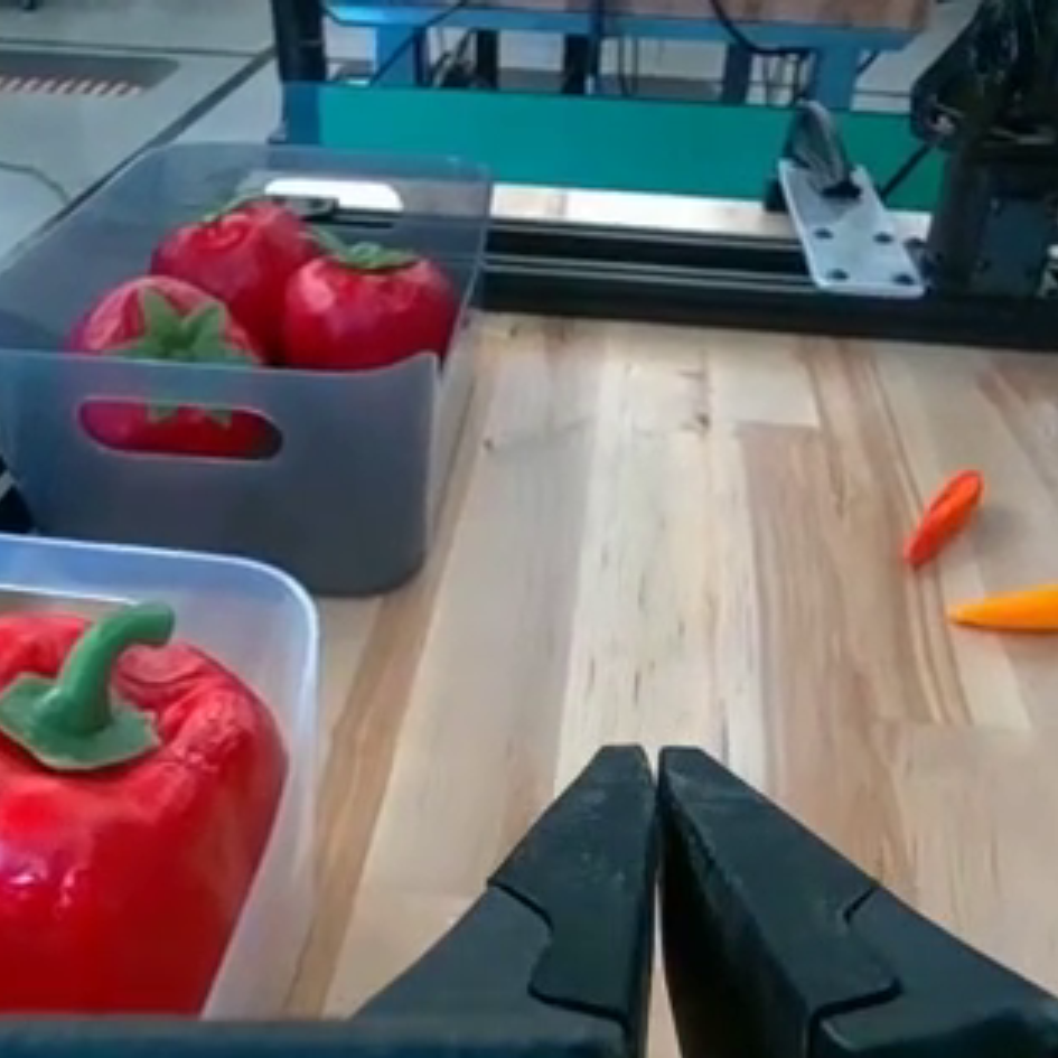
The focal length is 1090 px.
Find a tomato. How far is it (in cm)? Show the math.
Pixel: (371, 300)
Opposite edges: (283, 307), (455, 307)
Span in pixels = 455 - 283 = 172 px
Real span ≈ 6.0 cm
Distance = focal length · real span / span in pixels = 1090 · 6.0 / 172 = 38.0 cm
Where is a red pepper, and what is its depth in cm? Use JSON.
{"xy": [52, 774], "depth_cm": 17.1}
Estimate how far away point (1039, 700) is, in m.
0.318
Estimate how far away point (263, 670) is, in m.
0.218
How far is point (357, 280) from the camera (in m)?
0.378
